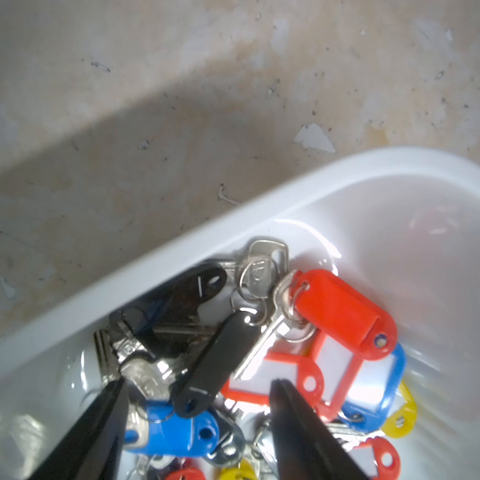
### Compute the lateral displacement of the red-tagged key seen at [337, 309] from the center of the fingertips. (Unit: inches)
right by 2.2

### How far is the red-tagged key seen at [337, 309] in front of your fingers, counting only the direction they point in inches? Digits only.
1.1

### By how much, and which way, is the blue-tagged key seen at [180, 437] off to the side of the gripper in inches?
left by 0.5

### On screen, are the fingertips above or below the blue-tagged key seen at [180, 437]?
above

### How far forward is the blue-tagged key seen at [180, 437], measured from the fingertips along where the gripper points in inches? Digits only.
0.2

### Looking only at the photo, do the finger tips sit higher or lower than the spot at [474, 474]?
higher

